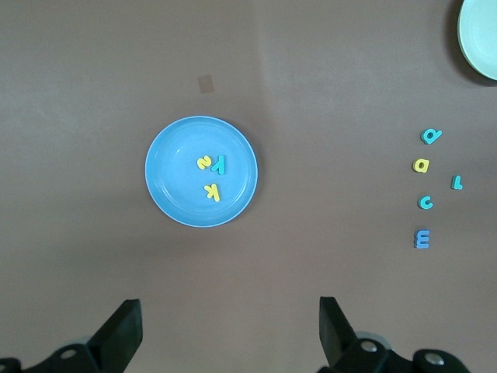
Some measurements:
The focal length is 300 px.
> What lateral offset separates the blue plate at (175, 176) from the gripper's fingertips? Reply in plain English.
The side-to-side move that centers the gripper on the blue plate at (175, 176) is 129 mm to the left.
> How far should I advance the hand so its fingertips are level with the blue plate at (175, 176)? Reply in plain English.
In the gripper's forward direction, the gap from the tips to the blue plate at (175, 176) measures 390 mm.
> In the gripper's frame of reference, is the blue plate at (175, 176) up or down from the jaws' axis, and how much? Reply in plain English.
For the arm to point straight at the blue plate at (175, 176), its up/down shift in gripper coordinates is 52 mm up.
